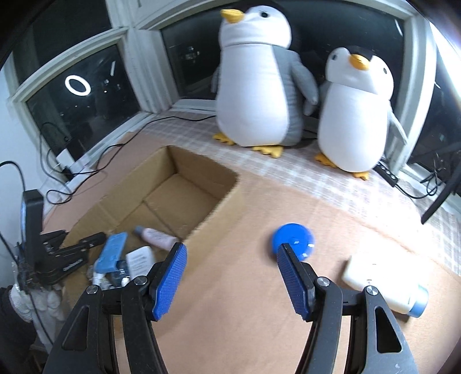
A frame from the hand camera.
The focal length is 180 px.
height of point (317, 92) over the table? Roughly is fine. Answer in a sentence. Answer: It's 0.12 m up.
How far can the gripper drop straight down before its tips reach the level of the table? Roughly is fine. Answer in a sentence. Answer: The tips are 0.08 m up.
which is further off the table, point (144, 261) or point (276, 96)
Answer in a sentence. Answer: Point (276, 96) is higher.
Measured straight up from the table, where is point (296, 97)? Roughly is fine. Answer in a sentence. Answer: Its height is 0.10 m.
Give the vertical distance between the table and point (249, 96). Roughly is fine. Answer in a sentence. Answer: It's 0.11 m up.
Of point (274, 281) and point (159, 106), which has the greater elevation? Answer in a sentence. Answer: It's point (159, 106).
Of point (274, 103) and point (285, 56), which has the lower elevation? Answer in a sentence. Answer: It's point (274, 103).
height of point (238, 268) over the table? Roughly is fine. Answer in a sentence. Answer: It's 0.00 m up.
